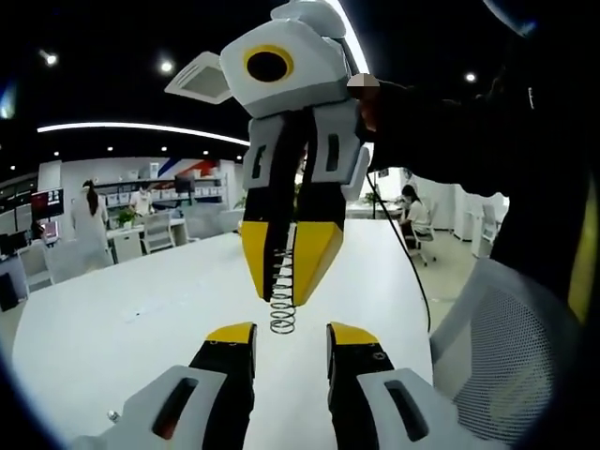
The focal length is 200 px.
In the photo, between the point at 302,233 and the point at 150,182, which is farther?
the point at 150,182

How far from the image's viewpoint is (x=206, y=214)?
2205mm

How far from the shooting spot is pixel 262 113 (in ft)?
0.41

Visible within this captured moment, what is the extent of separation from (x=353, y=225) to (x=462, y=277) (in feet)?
6.85

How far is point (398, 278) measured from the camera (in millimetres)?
513

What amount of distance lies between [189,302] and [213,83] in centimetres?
251.4

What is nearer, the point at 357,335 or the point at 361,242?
the point at 357,335

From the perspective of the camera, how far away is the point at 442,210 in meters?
4.30

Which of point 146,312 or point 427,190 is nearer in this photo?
point 146,312

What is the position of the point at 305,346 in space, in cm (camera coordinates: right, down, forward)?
(1.6, 18.7, 29.0)

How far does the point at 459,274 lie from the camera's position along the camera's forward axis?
2117mm

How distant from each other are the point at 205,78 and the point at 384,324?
8.671 feet

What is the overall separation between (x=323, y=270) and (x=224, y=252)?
0.88m

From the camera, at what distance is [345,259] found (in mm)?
728

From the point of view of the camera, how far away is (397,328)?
30.2 cm

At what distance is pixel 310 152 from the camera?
12.1 centimetres

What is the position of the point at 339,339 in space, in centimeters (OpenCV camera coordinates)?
(2.2, 5.3, 8.7)

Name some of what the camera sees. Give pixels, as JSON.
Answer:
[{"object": "spring", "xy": [283, 309]}]
